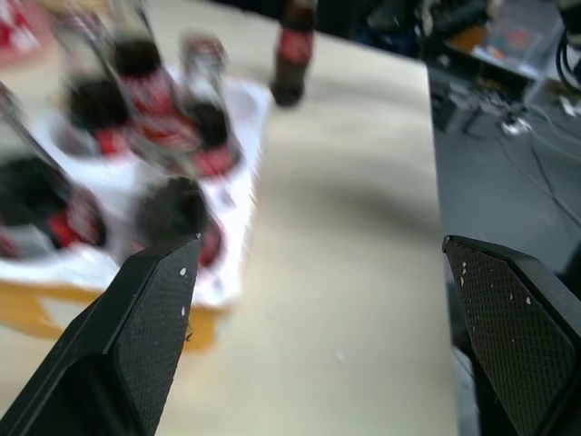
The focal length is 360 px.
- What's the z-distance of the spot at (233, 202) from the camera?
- Roughly 26.5 centimetres from the viewpoint.
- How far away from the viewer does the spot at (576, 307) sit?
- 6.4 centimetres or so.
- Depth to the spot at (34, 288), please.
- Around 19.4 centimetres.
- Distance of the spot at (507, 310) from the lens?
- 7.5 centimetres, roughly.
